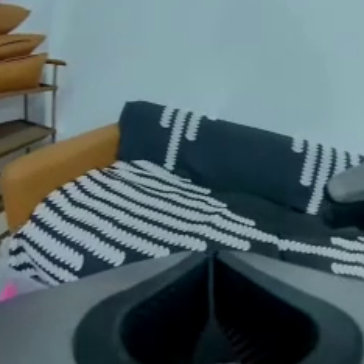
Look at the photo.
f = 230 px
* **lens-to-point at (115, 49) distance:** 102 cm
* **nearer to lens (the point at (170, 252) / the point at (263, 131)):** The point at (170, 252)
* **the point at (226, 87) distance from lens:** 95 cm
* **the point at (123, 136) depth estimate:** 106 cm
* **the point at (78, 52) depth (from camera):** 108 cm
* **depth of the point at (133, 38):** 97 cm
* **line length the point at (133, 38) to the point at (170, 252):** 95 cm
